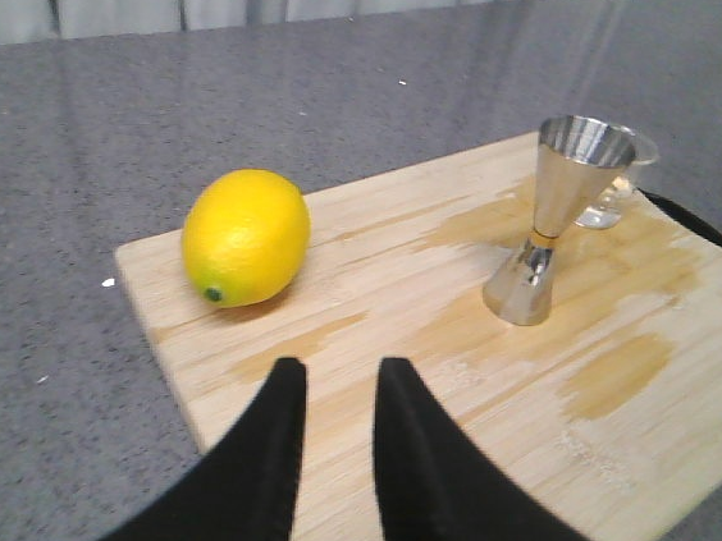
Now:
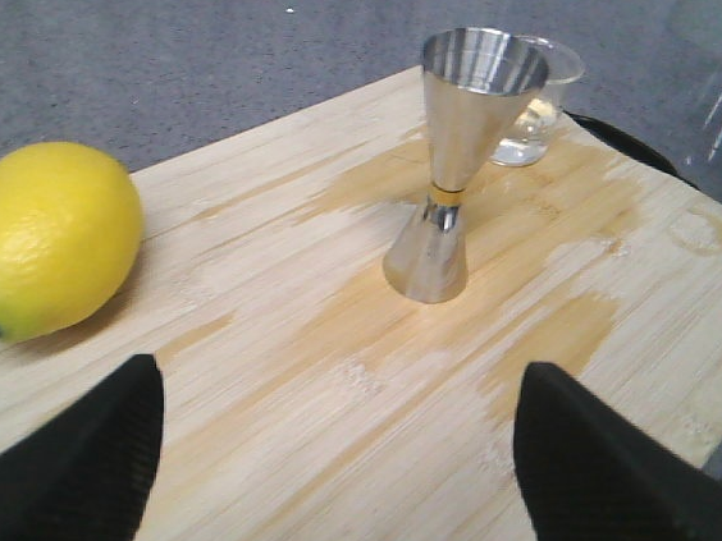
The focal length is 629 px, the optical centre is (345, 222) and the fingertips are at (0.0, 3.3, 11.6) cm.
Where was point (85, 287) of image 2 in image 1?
[278, 273]
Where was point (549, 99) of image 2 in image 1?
[628, 176]
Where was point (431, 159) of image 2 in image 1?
[534, 210]
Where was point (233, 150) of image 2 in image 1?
[362, 190]
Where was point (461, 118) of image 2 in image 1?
[564, 181]
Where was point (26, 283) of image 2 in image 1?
[244, 264]
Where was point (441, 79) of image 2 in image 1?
[552, 151]
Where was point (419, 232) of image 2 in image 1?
[515, 268]
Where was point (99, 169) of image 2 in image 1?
[288, 191]
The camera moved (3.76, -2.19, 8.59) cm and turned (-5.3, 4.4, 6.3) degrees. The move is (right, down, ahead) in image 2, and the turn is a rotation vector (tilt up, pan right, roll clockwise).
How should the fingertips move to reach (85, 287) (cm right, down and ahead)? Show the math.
Match in image 1: (278, 273)
Lens distortion: small
Without the rotation = (278, 273) rotated by (5.3, -4.4, -6.3) degrees = (232, 225)
Parallax in x = 232 - 85 = 147 px
Pixels from centre = 232 - 345 = -113 px
Depth = (focal length * move right - pixels from centre * move ahead) / parallax = (629 * 3.76 - (-113) * 8.59) / 147 = (2365.04 - (-970.67)) / 147 = 3335.71 / 147 = 22.7 cm
Right of the camera = (x - centre x) * depth / focal length = (85 - 345) * 22.7 / 629 = -9.4 cm
Down from the camera = (y - centre y) * depth / focal length = (287 - 222) * 22.7 / 629 = 2.3 cm
From the fingertips = (right, down, depth) - fingertips = (-9.4, 2.3, 22.7) - (0.0, 3.3, 11.6) = (-9.4, -1.0, 11.1) cm
Between the fingers? no
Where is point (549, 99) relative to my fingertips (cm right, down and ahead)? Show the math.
Match in image 1: (628, 176)
Lens distortion: small, but the shift is too small to rely on once the turn is undone
Estimated depth ~ 34.1 cm
Right of the camera = (x - centre x) * depth / focal length = (549 - 345) * 34.1 / 629 = 11.1 cm
Down from the camera = (y - centre y) * depth / focal length = (99 - 222) * 34.1 / 629 = -6.7 cm
From the fingertips = (right, down, depth) - fingertips = (11.1, -6.7, 34.1) - (0.0, 3.3, 11.6) = (11.1, -10.0, 22.5) cm
Between the fingers? no
